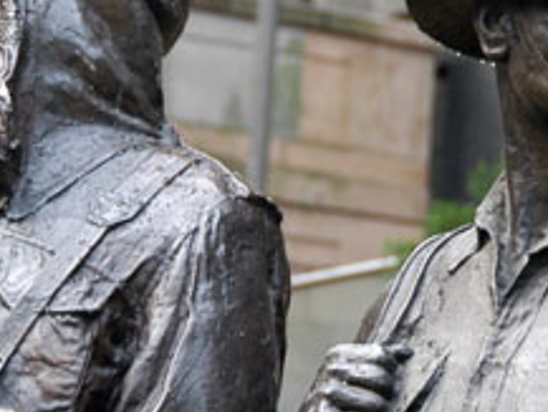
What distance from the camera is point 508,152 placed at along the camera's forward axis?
569 centimetres

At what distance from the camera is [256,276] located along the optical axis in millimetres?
5710

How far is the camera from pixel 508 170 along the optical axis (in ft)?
18.7

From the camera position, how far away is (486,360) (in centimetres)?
550

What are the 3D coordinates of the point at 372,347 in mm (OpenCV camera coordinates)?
(174, 250, 5620)

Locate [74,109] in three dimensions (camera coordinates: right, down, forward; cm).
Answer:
(-37, -18, 589)

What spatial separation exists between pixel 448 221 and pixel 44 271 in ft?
19.3

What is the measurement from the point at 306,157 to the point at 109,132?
11.4 meters

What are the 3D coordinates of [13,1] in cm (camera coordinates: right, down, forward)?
(-48, -37, 583)

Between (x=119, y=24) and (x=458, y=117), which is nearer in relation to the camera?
(x=119, y=24)

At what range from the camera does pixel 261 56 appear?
616 inches

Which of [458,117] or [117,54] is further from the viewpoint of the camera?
[458,117]

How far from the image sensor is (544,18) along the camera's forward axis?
5.58 meters

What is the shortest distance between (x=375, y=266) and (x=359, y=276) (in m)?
0.12

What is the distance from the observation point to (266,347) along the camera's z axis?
5.67 m

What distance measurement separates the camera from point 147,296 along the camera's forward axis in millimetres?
5645

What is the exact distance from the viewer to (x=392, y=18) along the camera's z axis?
61.3 ft

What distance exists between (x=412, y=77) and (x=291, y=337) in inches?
199

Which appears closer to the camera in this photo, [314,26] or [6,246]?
[6,246]

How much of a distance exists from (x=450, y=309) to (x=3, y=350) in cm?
80

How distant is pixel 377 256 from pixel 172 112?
141 centimetres
